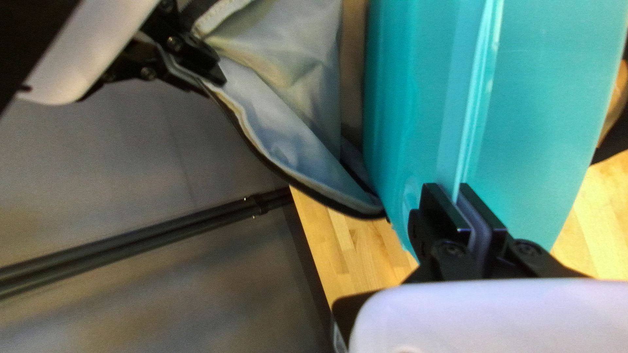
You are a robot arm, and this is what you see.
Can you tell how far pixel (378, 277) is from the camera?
~51 centimetres
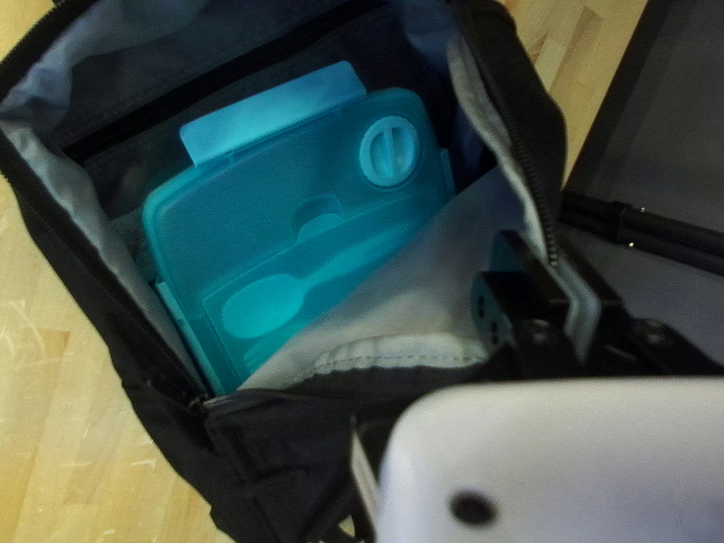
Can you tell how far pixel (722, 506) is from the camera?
~7 centimetres
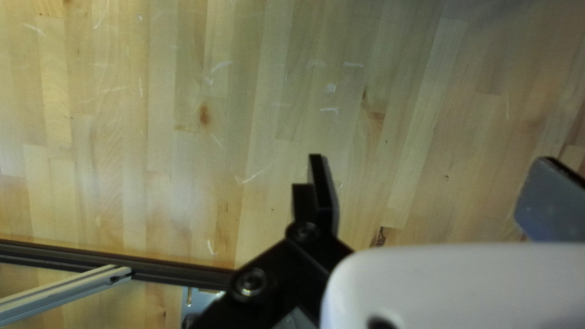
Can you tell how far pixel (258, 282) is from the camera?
~9 centimetres
